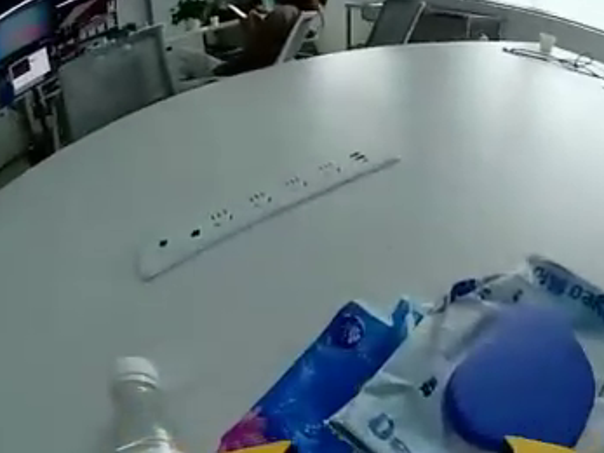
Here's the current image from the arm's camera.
Is it the surface at (369, 16) or the surface at (578, 101) that's farther from the camera?
a: the surface at (369, 16)
b: the surface at (578, 101)
Answer: a
Less than 4 inches between the lens and the surface at (322, 452)?
a: No
b: Yes
Answer: a
Determine whether the surface at (519, 115) is located at a distance greater than 9 inches from the camera.
a: No
b: Yes
Answer: b
Please tell me whether the surface at (489, 84) or the surface at (343, 314) is farther from the camera.
a: the surface at (343, 314)
b: the surface at (489, 84)
Answer: b
How far into the scene is the surface at (599, 230), counting from the camera?
a: 10.8 inches
b: 47.4 inches
c: 5.2 inches
d: 22.7 inches
Answer: a
I need the actual distance from the surface at (599, 230) to the surface at (489, 84), not the on-screen one.
a: 20.5 inches
b: 12.0 inches
Answer: a
